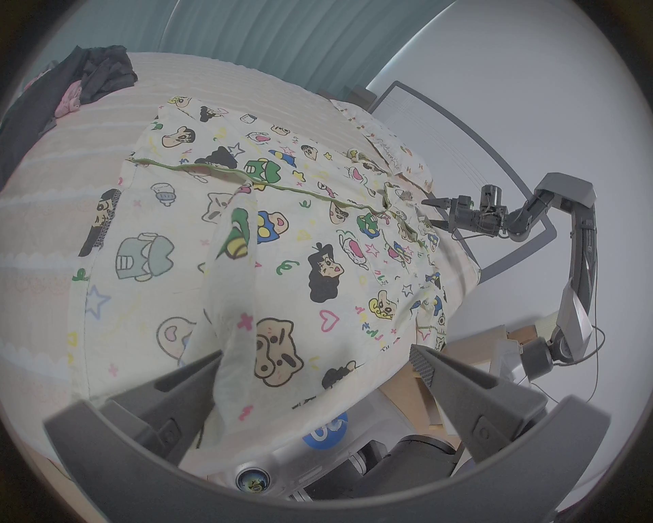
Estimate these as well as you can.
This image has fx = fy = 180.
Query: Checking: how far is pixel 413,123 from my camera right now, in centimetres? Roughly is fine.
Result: Its depth is about 89 centimetres.
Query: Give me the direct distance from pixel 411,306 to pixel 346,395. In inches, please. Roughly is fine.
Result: Best guess: 6 inches.
